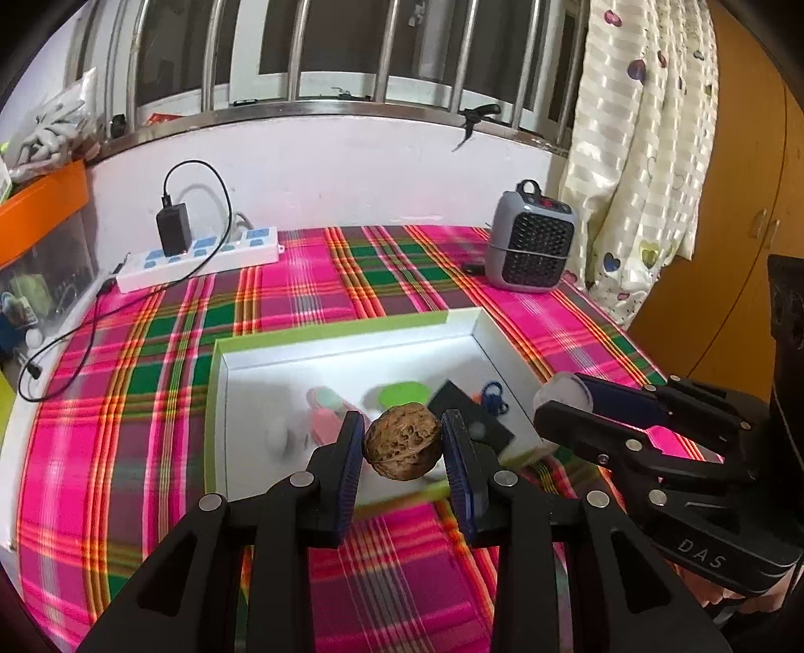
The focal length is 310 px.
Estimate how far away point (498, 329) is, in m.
0.270
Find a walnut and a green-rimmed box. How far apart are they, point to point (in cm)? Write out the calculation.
Walnut: pixel (403, 440), depth ≈ 10.5 cm
Green-rimmed box: pixel (264, 377), depth ≈ 23.8 cm
Gap across the image ≈ 11.5 cm
Depth gap = 23.8 − 10.5 = 13.3 cm
Straight-line distance = √(gap across the image² + depth gap²) = √(11.5² + 13.3²) = 17.6 cm
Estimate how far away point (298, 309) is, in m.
0.310
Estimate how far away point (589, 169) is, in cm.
49.9
